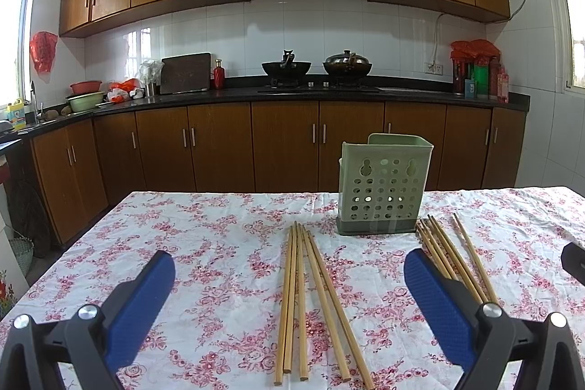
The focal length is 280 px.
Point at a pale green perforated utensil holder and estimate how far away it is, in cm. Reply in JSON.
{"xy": [383, 174], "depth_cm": 37.2}
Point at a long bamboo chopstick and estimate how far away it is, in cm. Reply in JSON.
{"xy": [288, 256], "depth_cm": 36.1}
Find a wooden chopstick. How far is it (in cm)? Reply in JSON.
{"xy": [358, 357], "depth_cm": 20.3}
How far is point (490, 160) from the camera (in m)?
1.547
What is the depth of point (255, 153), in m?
1.583
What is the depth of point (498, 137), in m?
1.488
